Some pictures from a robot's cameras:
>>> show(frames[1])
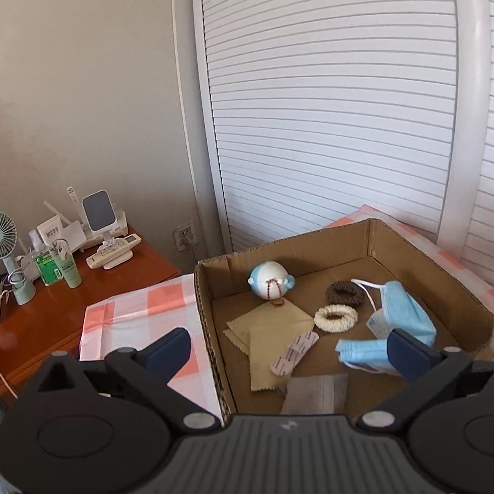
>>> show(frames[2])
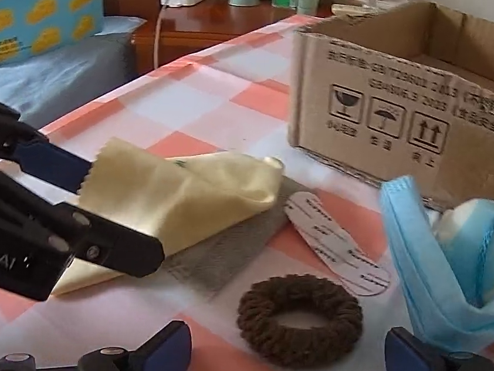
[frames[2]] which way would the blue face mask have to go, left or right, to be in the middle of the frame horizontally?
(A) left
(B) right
(A)
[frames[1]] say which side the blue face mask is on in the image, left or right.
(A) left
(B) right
(B)
